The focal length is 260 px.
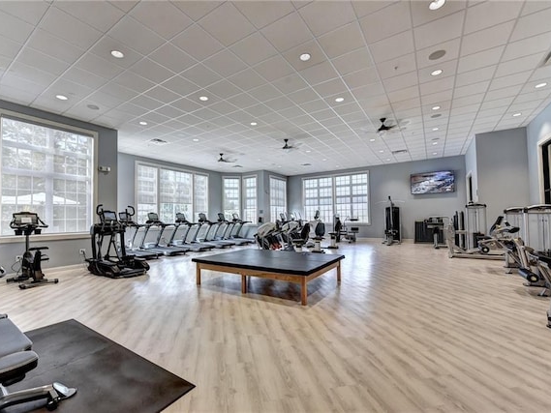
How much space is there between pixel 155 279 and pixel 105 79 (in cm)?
370

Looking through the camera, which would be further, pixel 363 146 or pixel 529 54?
pixel 363 146

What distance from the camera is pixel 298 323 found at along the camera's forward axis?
2951mm

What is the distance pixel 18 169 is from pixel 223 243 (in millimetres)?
6416

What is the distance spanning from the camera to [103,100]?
199 inches

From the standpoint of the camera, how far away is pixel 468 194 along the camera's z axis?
10.3 meters

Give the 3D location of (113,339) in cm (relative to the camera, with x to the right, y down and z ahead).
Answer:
(-161, 133, 254)

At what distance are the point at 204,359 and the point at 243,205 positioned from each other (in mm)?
11278

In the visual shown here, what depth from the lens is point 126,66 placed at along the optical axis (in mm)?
3946

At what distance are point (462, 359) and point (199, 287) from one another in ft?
11.7

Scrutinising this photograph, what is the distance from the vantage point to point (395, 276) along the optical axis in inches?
206

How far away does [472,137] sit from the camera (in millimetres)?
8403

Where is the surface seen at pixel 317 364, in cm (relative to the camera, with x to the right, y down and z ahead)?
(33, 128, 214)

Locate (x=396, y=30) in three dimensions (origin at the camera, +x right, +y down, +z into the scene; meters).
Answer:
(1.51, -2.21, 3.35)

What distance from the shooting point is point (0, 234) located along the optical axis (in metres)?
4.99

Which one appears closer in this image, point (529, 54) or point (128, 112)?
point (529, 54)

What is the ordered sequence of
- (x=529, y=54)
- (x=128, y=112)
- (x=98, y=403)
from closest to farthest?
1. (x=98, y=403)
2. (x=529, y=54)
3. (x=128, y=112)

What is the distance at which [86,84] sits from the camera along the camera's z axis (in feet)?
14.7

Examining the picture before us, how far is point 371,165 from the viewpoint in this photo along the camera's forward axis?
12794 millimetres

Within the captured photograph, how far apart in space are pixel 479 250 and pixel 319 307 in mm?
6197

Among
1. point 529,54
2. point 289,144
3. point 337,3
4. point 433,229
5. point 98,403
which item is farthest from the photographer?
point 433,229

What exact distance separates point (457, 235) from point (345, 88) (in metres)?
7.98

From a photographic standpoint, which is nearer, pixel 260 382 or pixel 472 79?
pixel 260 382
